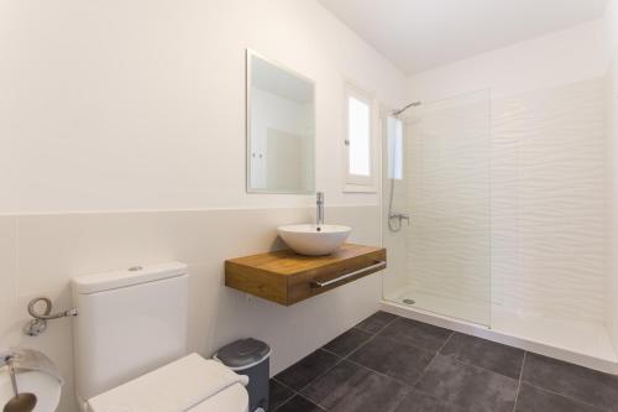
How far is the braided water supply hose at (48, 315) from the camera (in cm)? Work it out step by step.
Edges: (24, 333), (76, 308)
Real span: about 19.2 cm
Span in pixels = sqrt((76 - 24)^2 + (333 - 308)^2) = 58 px
Focal length: about 290 px
Depth = focal length * real span / span in pixels = 290 * 19.2 / 58 = 96.0 cm
